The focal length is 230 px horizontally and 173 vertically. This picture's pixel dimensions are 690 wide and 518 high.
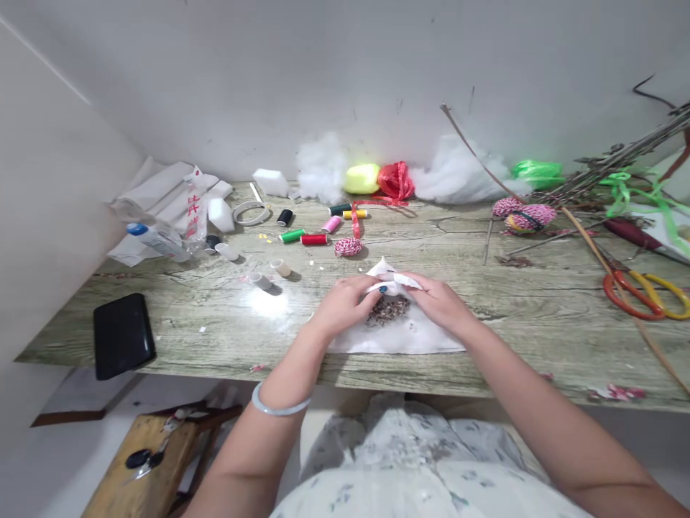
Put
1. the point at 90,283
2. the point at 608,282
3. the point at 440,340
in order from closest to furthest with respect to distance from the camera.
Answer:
the point at 440,340, the point at 608,282, the point at 90,283

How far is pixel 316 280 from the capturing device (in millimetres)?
415

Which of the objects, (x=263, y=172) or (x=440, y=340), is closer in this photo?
(x=440, y=340)

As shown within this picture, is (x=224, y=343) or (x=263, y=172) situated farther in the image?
(x=263, y=172)

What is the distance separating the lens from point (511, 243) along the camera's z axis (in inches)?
17.84

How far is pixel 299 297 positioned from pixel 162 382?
1102mm

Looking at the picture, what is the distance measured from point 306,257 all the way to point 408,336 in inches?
10.11

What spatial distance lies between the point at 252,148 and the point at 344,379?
63.6cm

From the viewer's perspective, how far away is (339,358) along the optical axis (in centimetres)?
32.9

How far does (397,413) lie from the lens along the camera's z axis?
1.199 ft

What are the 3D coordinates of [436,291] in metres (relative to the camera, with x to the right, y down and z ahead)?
(0.120, 0.056, 0.300)

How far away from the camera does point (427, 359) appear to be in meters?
0.326

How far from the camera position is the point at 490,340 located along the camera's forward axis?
0.269 meters

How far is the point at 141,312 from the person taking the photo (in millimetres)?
380

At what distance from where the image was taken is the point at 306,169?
0.515 m

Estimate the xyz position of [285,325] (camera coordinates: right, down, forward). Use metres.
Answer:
(-0.096, 0.143, 0.363)

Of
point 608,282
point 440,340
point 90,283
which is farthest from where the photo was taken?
point 90,283

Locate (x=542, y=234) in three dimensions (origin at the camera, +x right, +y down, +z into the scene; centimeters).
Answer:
(39.2, -6.5, 46.1)

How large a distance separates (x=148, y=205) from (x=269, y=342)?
470 millimetres

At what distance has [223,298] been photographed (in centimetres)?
40.0

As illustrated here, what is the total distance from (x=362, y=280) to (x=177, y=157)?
2.037 feet

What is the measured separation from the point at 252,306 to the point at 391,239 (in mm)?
313

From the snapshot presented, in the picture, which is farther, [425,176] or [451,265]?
[425,176]
